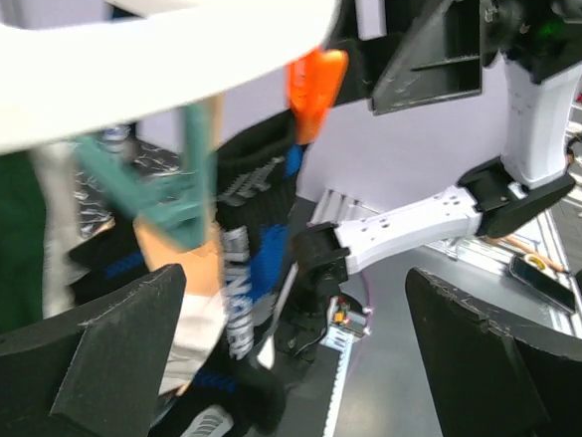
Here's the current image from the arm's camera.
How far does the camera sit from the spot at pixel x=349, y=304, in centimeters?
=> Looking through the camera, the spot at pixel x=349, y=304 is about 64.2 centimeters away.
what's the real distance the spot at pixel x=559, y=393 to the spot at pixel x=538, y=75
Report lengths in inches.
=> The real-world distance between the spot at pixel x=559, y=393 and the spot at pixel x=538, y=75 is approximately 15.3 inches.
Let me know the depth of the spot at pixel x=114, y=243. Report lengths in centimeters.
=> The estimated depth of the spot at pixel x=114, y=243 from the camera is 34.0 centimeters.
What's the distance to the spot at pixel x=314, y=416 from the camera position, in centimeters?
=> The estimated depth of the spot at pixel x=314, y=416 from the camera is 49.4 centimeters.
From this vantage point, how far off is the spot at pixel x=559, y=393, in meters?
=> Looking through the camera, the spot at pixel x=559, y=393 is about 0.063 meters away.
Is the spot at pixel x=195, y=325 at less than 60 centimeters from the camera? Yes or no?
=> Yes.
